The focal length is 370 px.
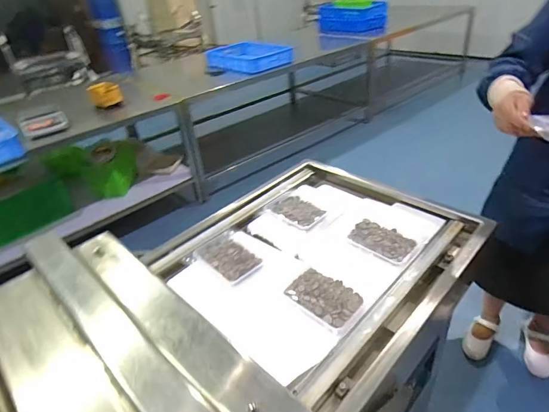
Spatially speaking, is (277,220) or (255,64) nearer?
(277,220)

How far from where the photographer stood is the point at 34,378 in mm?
529

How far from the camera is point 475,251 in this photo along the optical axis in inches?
31.40

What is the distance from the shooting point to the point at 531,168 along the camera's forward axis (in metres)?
1.021

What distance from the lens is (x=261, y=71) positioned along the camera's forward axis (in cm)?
248.9

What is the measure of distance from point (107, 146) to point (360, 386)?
7.440ft

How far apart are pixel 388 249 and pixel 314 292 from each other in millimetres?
209

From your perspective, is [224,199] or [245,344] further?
[224,199]

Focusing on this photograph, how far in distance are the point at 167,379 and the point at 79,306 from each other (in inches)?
8.17

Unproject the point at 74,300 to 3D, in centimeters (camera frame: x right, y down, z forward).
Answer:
(-30.7, 14.4, 56.2)

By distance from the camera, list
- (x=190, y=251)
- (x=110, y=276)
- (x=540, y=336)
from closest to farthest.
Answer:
(x=110, y=276) → (x=190, y=251) → (x=540, y=336)

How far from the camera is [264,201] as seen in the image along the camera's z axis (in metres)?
1.061

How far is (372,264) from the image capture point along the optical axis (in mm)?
786

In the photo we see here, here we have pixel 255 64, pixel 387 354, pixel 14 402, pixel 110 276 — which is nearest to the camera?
pixel 14 402

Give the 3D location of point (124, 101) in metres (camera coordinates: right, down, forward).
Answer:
(-0.931, -0.646, 2.271)

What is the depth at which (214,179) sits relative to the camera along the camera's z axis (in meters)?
2.652

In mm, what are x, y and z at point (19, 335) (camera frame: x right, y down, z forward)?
(-413, 209, 593)

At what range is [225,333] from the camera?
64.9 cm

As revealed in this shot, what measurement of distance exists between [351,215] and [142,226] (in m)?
1.877

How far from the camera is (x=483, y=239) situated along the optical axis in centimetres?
81.9

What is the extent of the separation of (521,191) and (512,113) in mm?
474

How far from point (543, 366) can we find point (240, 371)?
55.99 inches

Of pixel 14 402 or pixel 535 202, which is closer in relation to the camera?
pixel 14 402
